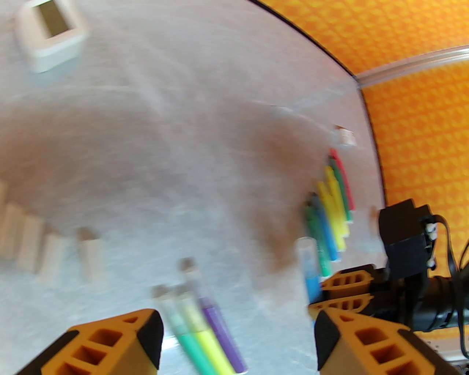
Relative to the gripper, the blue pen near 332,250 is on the right.
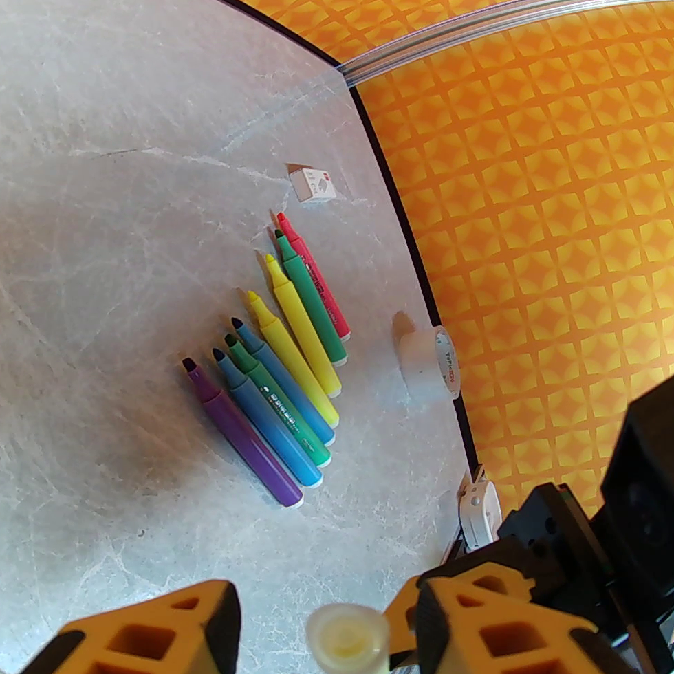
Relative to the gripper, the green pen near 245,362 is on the left.
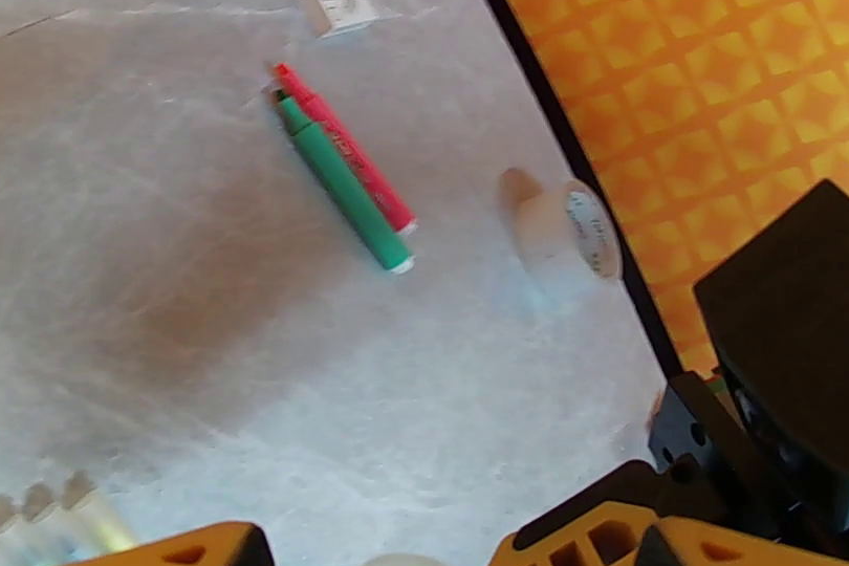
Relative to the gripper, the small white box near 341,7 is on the left.
